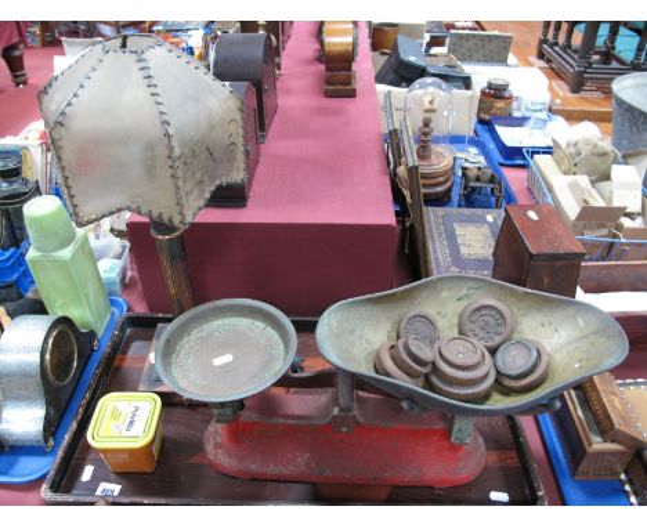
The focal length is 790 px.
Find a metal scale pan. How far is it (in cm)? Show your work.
Location: (444, 300)
Opposite edges: (317, 331), (626, 344)
Size in the image = √((626 - 317)² + (344 - 331)²) = 309 px
True size ≈ 37.1 cm
Distance = focal length × true size / size in the image = 790 × 37.1 / 309 = 94.9 cm
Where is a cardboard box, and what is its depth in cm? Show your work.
Location: (458, 101)
Opposite edges: (378, 100), (476, 114)
Size in the image = √((476 - 378)² + (114 - 100)²) = 99 px
True size ≈ 23.2 cm
Distance = focal length × true size / size in the image = 790 × 23.2 / 99 = 185.1 cm
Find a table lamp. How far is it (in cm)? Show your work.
Location: (144, 140)
Opposite edges: (100, 43), (191, 306)
Size in the image = √((191 - 100)² + (306 - 43)²) = 278 px
True size ≈ 30.5 cm
Distance = focal length × true size / size in the image = 790 × 30.5 / 278 = 86.7 cm
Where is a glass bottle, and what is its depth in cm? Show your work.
Location: (65, 266)
Opposite edges: (35, 198), (97, 335)
Size in the image = √((97 - 35)² + (335 - 198)²) = 150 px
True size ≈ 21.8 cm
Distance = focal length × true size / size in the image = 790 × 21.8 / 150 = 114.8 cm
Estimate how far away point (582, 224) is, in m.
1.362
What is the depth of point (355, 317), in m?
0.957
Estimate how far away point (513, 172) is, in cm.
175.6
